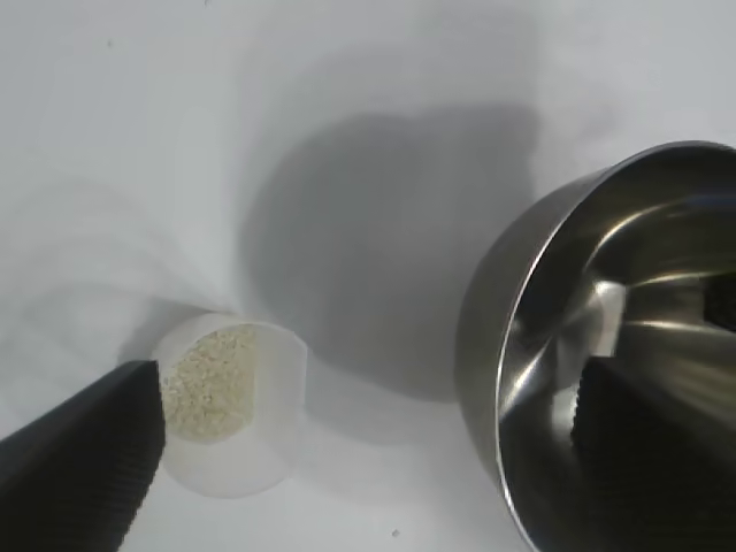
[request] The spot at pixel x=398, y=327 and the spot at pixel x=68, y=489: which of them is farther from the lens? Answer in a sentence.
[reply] Measured from the camera, the farther of the spot at pixel x=398, y=327 and the spot at pixel x=68, y=489 is the spot at pixel x=398, y=327.
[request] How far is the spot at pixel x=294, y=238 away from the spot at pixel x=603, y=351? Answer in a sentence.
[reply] Taking depth into account, the spot at pixel x=294, y=238 and the spot at pixel x=603, y=351 are 19.9 centimetres apart.
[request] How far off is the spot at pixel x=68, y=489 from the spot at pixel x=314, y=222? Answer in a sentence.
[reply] Between the spot at pixel x=314, y=222 and the spot at pixel x=68, y=489, the distance is 25.4 centimetres.
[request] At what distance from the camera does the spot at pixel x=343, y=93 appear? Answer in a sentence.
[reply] In camera coordinates, the spot at pixel x=343, y=93 has a depth of 33.8 centimetres.
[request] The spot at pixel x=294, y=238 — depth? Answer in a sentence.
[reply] The distance between the lens and the spot at pixel x=294, y=238 is 33.3 centimetres.
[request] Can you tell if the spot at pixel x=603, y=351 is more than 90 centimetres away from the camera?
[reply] No.
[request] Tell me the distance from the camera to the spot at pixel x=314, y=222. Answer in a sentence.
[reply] The distance from the camera to the spot at pixel x=314, y=222 is 33.6 centimetres.
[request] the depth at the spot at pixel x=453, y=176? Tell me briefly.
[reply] The spot at pixel x=453, y=176 sits 37.2 centimetres from the camera.
